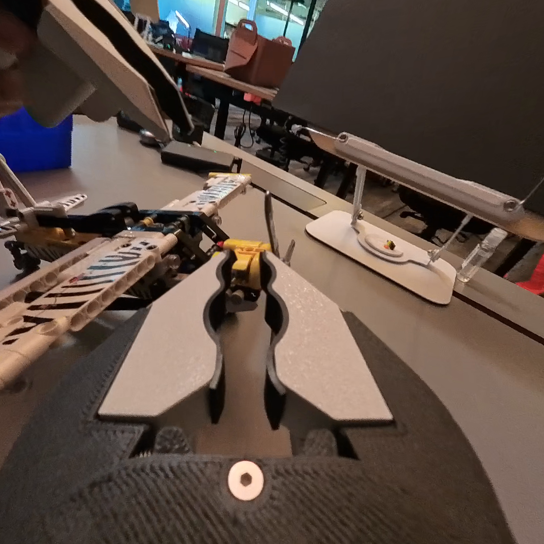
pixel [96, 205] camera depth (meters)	0.350
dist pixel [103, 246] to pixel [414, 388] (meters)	0.155
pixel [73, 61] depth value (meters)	0.126
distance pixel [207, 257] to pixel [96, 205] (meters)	0.261
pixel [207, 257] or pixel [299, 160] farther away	pixel [299, 160]
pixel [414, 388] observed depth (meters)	0.073
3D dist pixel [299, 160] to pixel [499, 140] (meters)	2.169
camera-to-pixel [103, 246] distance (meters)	0.152
